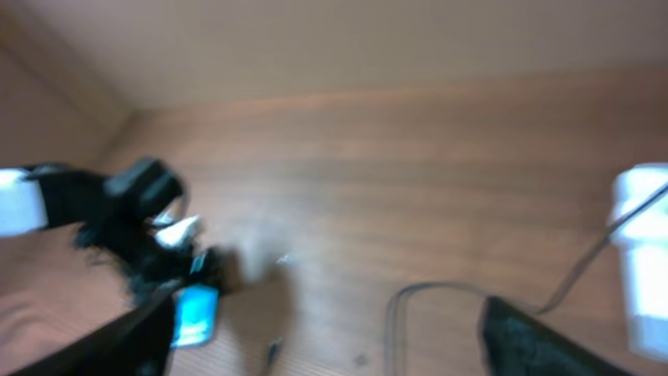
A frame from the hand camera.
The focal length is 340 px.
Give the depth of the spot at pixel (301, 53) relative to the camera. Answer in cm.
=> I'd say 66.3 centimeters.
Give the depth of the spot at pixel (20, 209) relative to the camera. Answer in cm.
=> I'd say 31.5 centimeters.
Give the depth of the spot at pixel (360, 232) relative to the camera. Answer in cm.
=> I'd say 50.4 centimeters.
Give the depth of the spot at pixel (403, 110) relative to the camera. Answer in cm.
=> I'd say 61.5 centimeters.
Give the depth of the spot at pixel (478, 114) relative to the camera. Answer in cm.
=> I'd say 54.9 centimeters.
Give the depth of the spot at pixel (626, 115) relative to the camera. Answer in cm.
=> I'd say 45.8 centimeters.
